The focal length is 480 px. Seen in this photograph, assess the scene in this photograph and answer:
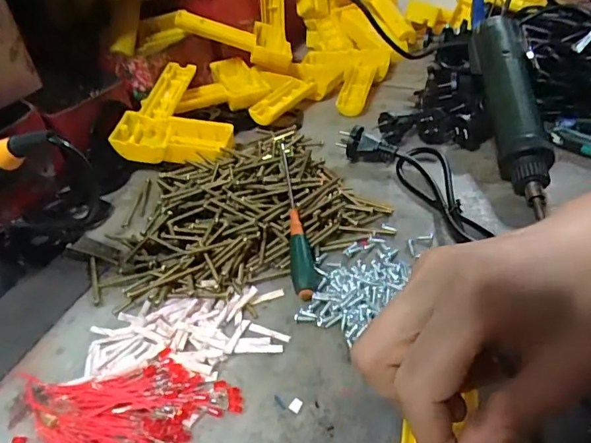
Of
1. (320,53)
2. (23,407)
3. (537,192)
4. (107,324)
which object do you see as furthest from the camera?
(320,53)

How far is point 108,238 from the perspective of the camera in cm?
41.4

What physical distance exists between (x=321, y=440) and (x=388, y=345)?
4.13 inches

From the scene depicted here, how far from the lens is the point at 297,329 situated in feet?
1.040

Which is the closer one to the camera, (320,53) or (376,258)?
(376,258)

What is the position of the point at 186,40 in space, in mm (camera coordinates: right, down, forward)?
(-132, -220, 579)

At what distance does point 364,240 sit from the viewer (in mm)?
376

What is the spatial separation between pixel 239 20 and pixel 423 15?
273 millimetres

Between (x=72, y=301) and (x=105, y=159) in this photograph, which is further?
(x=105, y=159)

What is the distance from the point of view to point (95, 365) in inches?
12.05

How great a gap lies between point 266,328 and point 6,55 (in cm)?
35.3

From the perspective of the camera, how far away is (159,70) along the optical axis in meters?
0.547

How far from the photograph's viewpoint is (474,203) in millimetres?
401

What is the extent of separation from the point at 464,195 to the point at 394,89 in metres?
0.236

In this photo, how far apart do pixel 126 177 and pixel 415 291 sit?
37.7cm

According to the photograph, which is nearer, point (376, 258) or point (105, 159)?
point (376, 258)

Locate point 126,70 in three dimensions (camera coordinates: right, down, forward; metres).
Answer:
(-0.192, -0.172, 0.543)

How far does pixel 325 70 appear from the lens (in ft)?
2.001

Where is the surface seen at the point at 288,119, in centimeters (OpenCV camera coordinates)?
(-0.8, -11.7, 54.8)

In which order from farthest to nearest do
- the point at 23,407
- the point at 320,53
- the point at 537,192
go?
the point at 320,53 > the point at 537,192 > the point at 23,407

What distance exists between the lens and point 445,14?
705mm

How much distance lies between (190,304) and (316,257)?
100mm

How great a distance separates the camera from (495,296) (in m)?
0.162
